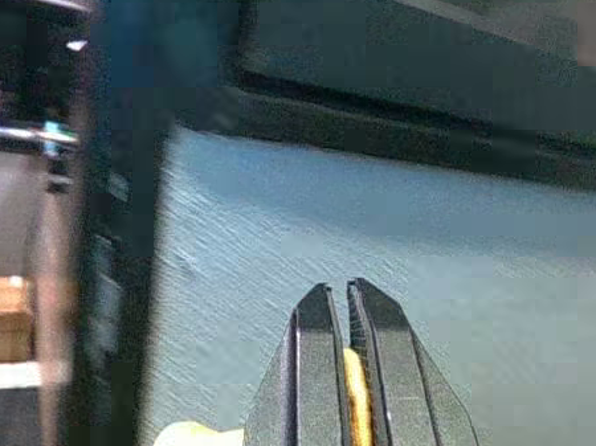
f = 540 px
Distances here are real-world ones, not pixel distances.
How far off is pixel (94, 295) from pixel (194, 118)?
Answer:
4.1 in
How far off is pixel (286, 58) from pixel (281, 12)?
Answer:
0.8 in
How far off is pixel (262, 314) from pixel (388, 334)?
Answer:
8.4 in
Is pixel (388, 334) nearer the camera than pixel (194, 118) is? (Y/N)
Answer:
Y
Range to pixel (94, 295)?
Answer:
10.4 in
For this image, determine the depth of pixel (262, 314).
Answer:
11.6 in
